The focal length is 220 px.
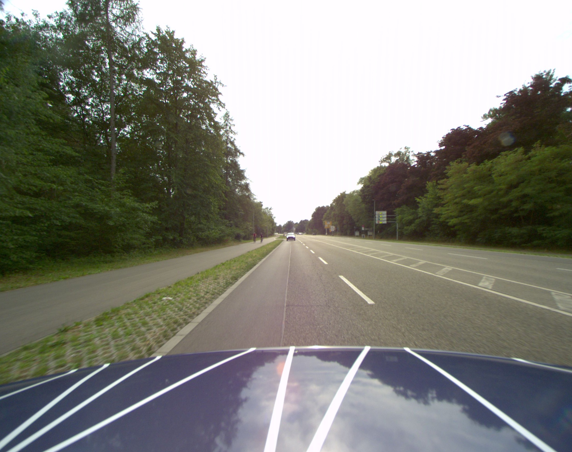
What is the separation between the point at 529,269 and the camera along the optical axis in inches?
329

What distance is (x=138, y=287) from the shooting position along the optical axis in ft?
23.1

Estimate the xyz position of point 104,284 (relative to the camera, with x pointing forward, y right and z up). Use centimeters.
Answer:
(746, -599, -195)

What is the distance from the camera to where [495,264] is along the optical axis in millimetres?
9795

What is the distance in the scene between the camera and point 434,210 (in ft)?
91.6

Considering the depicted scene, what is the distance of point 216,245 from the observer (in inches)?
1013

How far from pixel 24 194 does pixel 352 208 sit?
57262mm

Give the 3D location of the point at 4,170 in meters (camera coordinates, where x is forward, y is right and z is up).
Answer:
(7.50, -9.00, 1.74)

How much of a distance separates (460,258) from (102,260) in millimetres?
18734

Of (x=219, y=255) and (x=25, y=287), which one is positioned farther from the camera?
(x=219, y=255)

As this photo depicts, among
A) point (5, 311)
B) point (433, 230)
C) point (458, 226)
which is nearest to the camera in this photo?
point (5, 311)

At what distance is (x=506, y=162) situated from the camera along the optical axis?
16.7m

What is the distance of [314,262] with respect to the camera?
11.9 m

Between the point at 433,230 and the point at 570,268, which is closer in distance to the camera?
the point at 570,268

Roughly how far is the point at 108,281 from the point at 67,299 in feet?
7.06

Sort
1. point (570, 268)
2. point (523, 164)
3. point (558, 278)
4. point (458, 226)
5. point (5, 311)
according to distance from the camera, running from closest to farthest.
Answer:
point (5, 311) → point (558, 278) → point (570, 268) → point (523, 164) → point (458, 226)

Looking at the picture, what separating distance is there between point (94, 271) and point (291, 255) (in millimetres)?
10698

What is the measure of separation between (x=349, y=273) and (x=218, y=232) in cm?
2186

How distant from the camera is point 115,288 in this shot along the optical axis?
6.91 m

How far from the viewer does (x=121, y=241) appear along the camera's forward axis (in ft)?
41.1

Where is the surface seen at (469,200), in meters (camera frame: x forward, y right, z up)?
(19.48, 16.43, 2.27)

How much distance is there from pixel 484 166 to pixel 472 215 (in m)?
6.59

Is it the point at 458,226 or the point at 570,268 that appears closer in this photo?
the point at 570,268
